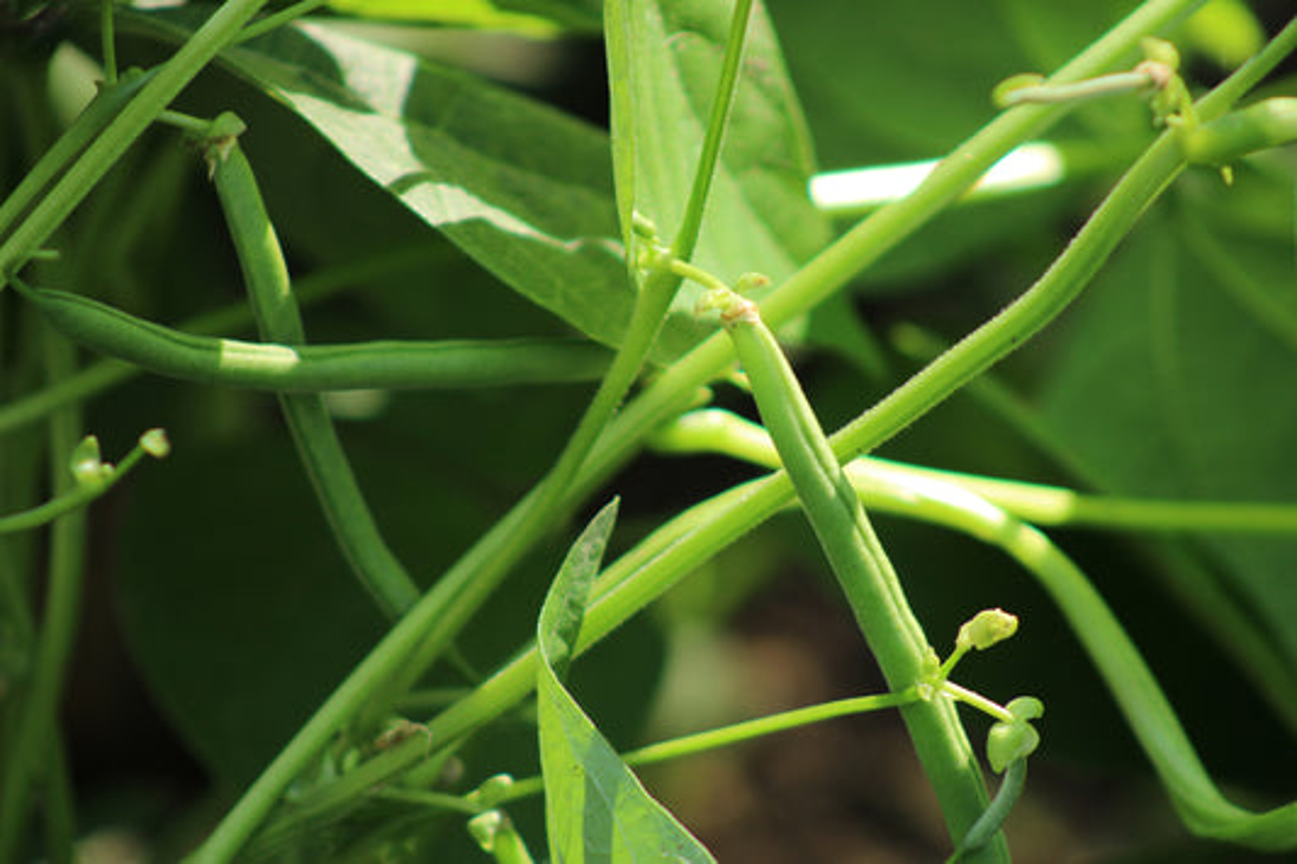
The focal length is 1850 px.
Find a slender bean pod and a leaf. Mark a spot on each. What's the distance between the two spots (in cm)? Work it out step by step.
Slender bean pod: pixel (315, 358), depth ≈ 29.6 cm
Leaf: pixel (456, 161), depth ≈ 34.1 cm
Offset across the image ≈ 4.2 cm
Depth offset = 34.1 - 29.6 = 4.5 cm
Total distance = √(offset across the image² + depth offset²) = √(4.2² + 4.5²) = 6.2 cm
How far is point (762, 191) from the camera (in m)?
0.363
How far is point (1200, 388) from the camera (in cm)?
49.1
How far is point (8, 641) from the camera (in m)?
0.365
